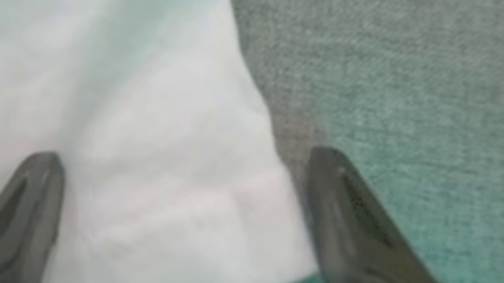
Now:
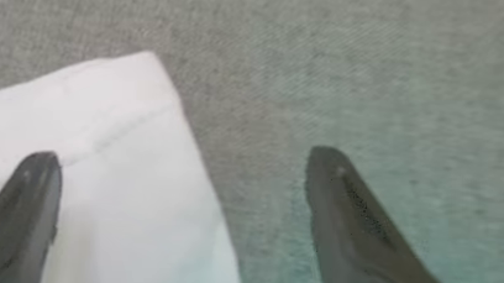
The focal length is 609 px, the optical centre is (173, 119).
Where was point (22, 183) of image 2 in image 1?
on the gripper
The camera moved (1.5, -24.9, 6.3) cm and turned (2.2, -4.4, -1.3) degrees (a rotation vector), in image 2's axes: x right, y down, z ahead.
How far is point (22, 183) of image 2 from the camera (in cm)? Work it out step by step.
In image 1: it moves with the camera, so can't triangulate
Depth by eye ≈ 9.7 cm
